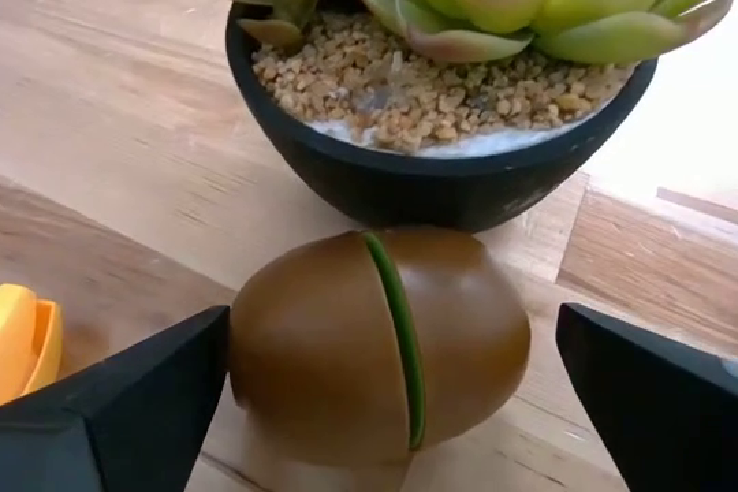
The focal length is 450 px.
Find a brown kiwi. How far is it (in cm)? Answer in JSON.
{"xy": [377, 358], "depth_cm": 7.9}
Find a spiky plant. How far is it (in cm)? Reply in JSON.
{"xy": [439, 116], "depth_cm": 8.5}
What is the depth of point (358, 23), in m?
0.099
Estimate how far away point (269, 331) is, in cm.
8.2
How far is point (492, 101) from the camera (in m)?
0.086
